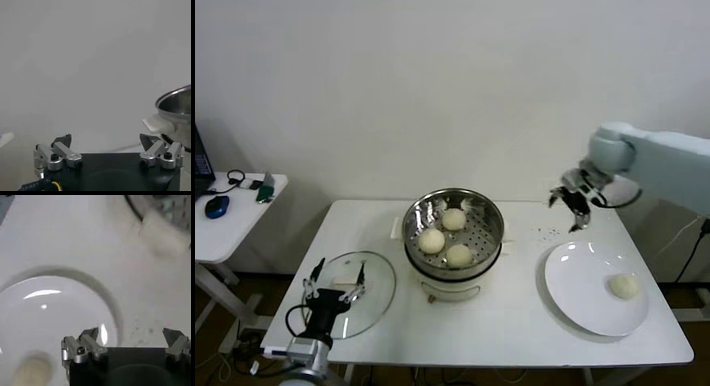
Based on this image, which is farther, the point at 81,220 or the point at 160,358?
the point at 81,220

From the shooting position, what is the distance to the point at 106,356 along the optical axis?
15.0cm

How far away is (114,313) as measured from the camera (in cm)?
45.7

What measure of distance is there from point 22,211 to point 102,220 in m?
0.186

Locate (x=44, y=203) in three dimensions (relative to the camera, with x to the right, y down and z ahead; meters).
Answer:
(-0.119, -0.206, 0.426)

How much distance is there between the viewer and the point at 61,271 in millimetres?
441

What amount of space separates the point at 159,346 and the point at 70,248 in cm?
36.4

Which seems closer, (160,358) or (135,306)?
(160,358)

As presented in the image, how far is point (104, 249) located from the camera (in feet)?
1.448

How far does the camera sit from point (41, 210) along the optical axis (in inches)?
16.81

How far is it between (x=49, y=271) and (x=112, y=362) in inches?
13.34

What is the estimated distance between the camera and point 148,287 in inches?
17.88

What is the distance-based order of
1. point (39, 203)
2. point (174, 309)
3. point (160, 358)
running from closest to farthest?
point (160, 358), point (39, 203), point (174, 309)

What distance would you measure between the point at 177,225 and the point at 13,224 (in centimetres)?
36.4

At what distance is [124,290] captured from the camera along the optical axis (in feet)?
1.485

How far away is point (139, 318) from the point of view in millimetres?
461

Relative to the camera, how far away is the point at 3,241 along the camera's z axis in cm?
43.0

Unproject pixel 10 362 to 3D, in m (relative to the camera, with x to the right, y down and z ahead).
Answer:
(-0.203, 0.175, 0.447)

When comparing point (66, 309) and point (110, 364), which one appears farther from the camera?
point (66, 309)

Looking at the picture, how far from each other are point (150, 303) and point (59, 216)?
32.2cm

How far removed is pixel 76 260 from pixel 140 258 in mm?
169

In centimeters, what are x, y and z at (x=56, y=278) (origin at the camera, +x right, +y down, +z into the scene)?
(-8.8, -2.8, 41.5)

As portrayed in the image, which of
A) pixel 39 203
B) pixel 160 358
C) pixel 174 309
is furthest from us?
pixel 174 309
